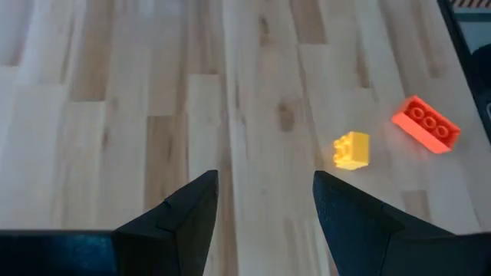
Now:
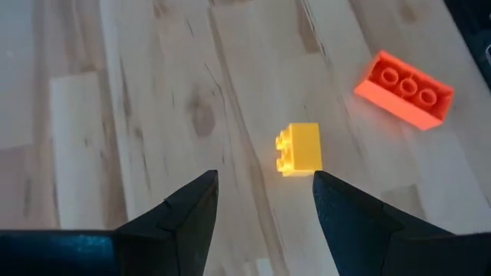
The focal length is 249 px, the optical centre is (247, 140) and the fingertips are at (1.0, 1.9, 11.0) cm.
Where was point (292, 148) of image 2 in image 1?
[351, 147]
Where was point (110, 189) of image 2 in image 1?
[222, 156]
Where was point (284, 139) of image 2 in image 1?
[344, 141]
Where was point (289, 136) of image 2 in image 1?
[349, 139]
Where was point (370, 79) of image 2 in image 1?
[404, 112]
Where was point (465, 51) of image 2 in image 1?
[472, 104]
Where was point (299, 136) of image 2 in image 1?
[357, 140]
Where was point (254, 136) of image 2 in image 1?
[320, 137]
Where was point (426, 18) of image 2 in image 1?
[446, 76]
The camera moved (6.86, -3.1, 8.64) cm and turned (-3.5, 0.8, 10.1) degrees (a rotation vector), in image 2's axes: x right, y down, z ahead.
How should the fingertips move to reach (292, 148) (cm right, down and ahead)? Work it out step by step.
Same point in image 1: (351, 147)
Lens distortion: small
Without the rotation = (351, 147) rotated by (3.5, -0.8, -10.1) degrees = (345, 114)
Parallax in x = 345 − 292 = 53 px
Pixels from centre = 345 − 247 = 98 px
Depth = (focal length × move right − pixels from centre × move ahead) ÷ parallax = (249 × 6.86 − 98 × 8.64) ÷ 53 = (1708.14 − 846.72) ÷ 53 = 861.42 ÷ 53 = 16.3 cm
Right of the camera = (x − centre x) × depth ÷ focal length = (292 − 247) × 16.3 ÷ 249 = 2.9 cm
Down from the camera = (y − centre y) × depth ÷ focal length = (148 − 140) × 16.3 ÷ 249 = 0.5 cm
Offset = (right, down, depth) − fingertips = (2.9, 0.5, 16.3) − (1.0, 1.9, 11.0) = (1.9, -1.4, 5.3) cm
Between the fingers? no
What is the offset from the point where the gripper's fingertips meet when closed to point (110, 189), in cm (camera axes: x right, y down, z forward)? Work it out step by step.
Same point in image 1: (222, 156)
Lens distortion: small
Without the rotation = (222, 156) rotated by (3.5, -0.8, -10.1) degrees = (220, 145)
Parallax in x = 220 − 110 = 110 px
Pixels from centre = 220 − 247 = -27 px
Depth = (focal length × move right − pixels from centre × move ahead) ÷ parallax = (249 × 6.86 − (-27) × 8.64) ÷ 110 = (1708.14 − (-233.28)) ÷ 110 = 1941.42 ÷ 110 = 17.6 cm
Right of the camera = (x − centre x) × depth ÷ focal length = (110 − 247) × 17.6 ÷ 249 = -9.7 cm
Down from the camera = (y − centre y) × depth ÷ focal length = (189 − 140) × 17.6 ÷ 249 = 3.5 cm
Offset = (right, down, depth) − fingertips = (-9.7, 3.5, 17.6) − (1.0, 1.9, 11.0) = (-10.7, 1.6, 6.6) cm
Between the fingers? no
